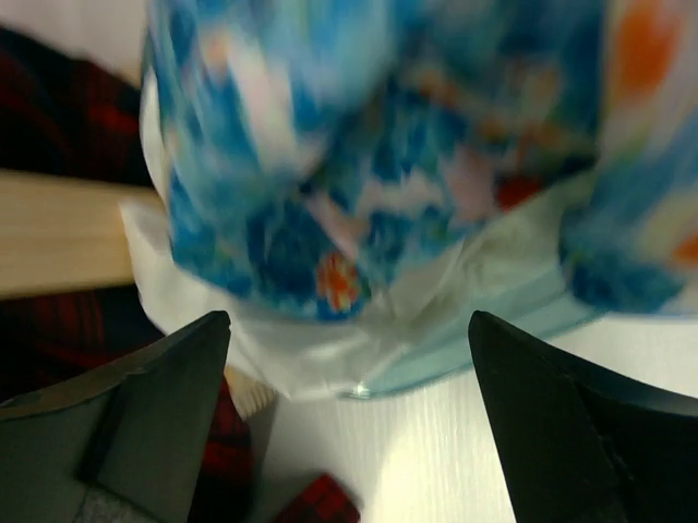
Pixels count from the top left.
> Does the plaid garment at <69, 114> appear on the right-hand side relative to the gripper?
No.
> Advance the TCP 70 mm along its approach direction: would it remain short of the plaid garment at <69, 114>?
Yes.
